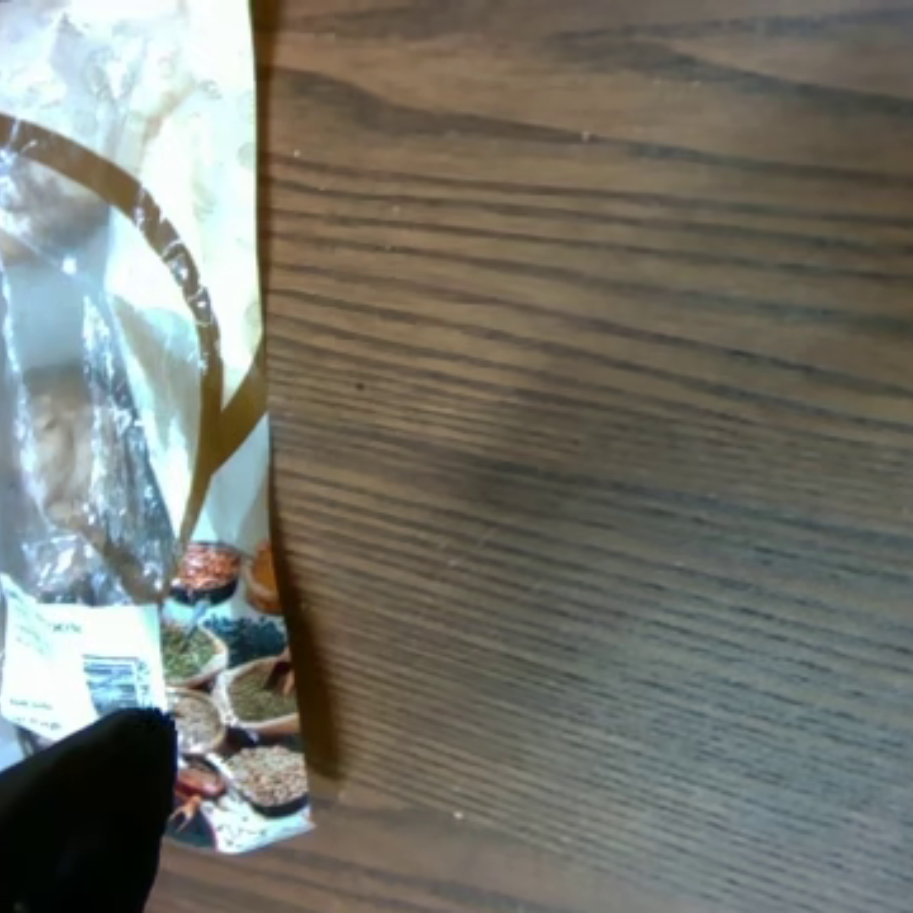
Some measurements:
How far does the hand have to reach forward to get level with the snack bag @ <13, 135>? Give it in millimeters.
Roughly 87 mm ahead of the tips.
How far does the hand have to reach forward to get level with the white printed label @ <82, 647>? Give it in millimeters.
Roughly 69 mm ahead of the tips.
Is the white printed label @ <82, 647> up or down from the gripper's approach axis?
Move down.
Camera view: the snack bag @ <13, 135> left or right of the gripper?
I'm going with left.
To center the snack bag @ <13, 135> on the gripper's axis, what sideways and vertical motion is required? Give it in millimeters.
It's 103 mm to the left and 62 mm up.
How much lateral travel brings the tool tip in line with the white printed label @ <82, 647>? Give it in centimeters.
10.5 cm to the left, approximately.
